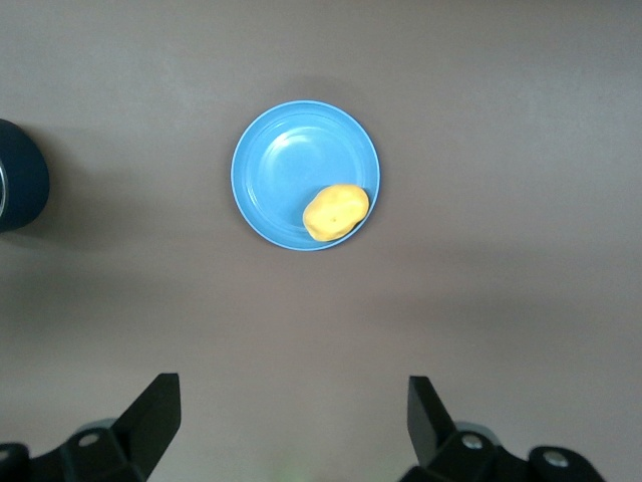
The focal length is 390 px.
Q: Estimate how much forward motion is left before the fingertips draw level with the light-blue plate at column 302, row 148. (Unit: metres) Roughly is fine.
A: 0.39
Q: How much up-down offset separates the light-blue plate from the TCP's approach line in the tool frame, in metres? Roughly is fine. Positive means up.
A: 0.15
